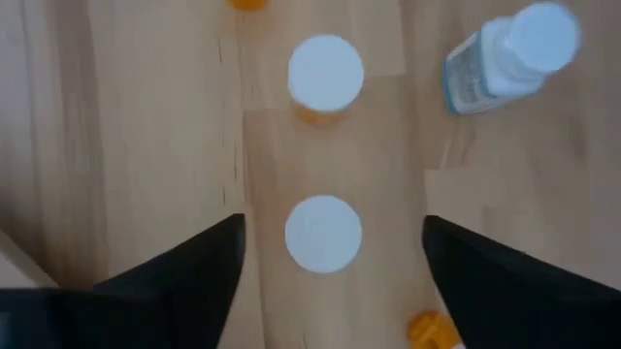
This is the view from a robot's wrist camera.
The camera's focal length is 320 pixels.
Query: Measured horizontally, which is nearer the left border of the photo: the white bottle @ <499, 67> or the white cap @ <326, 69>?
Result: the white cap
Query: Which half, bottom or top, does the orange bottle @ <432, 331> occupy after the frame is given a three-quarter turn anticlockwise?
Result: bottom
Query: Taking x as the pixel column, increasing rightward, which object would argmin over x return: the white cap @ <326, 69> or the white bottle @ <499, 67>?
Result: the white cap
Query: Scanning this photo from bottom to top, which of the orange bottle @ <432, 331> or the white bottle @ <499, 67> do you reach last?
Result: the white bottle
